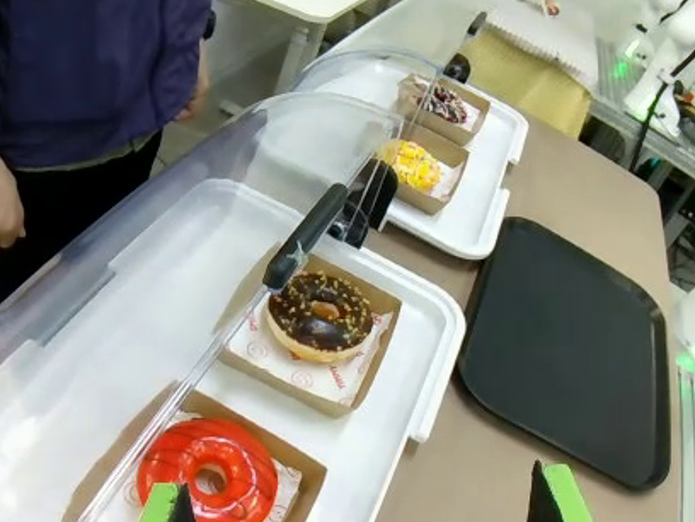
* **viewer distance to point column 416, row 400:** 50.9 cm.
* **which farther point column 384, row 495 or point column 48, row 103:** Point column 48, row 103.
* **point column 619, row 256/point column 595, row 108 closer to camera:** Point column 619, row 256.
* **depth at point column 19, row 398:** 40.2 cm.
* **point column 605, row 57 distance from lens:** 218.5 cm.
